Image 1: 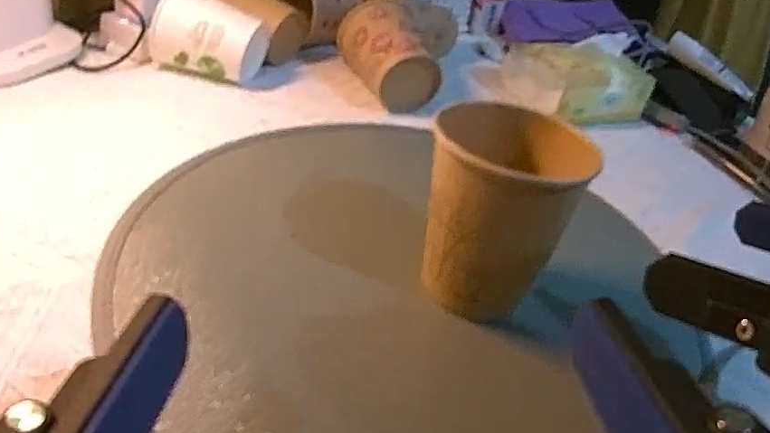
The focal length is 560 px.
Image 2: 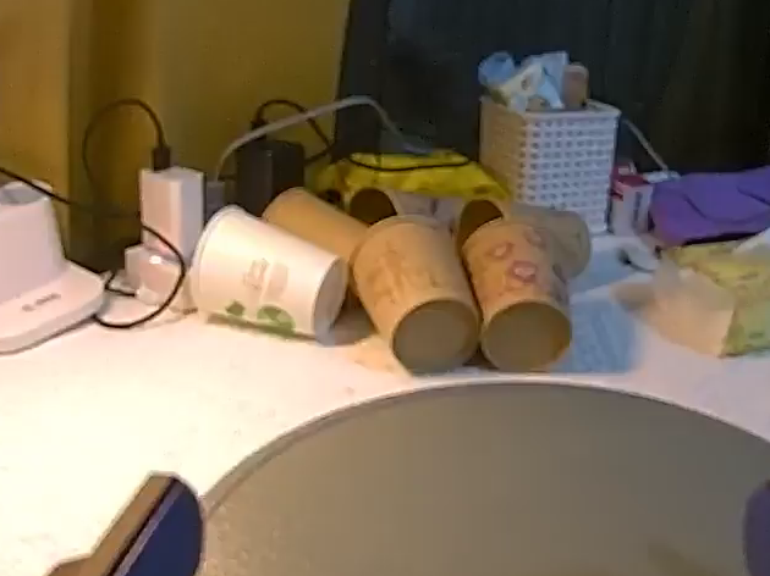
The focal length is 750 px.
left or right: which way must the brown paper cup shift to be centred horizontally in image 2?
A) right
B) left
B)
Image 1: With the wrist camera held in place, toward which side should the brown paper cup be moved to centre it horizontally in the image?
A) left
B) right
A)
